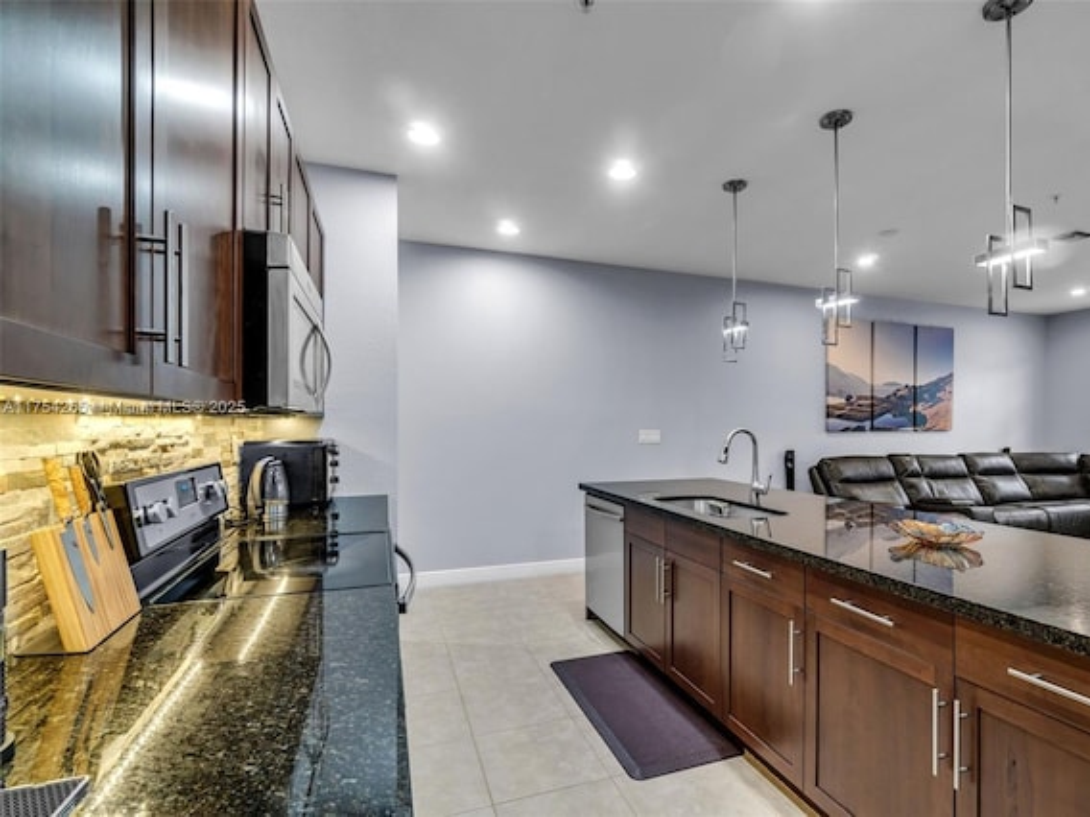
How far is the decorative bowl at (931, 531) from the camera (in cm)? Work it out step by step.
Edge pixels: (893, 528), (982, 536)
Physical size ≈ 29.0 cm
Size in the image = √((982 − 893)² + (536 − 528)²) = 89 px
Focal length ≈ 590 px
Depth = focal length × physical size ÷ size in the image = 590 × 29.0 ÷ 89 = 192.2 cm
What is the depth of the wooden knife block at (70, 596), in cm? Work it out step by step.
Edge pixels: (52, 525), (89, 651)
Physical size ≈ 24.0 cm
Size in the image = √((89 − 52)² + (651 − 525)²) = 131 px
Depth = focal length × physical size ÷ size in the image = 590 × 24.0 ÷ 131 = 108.1 cm
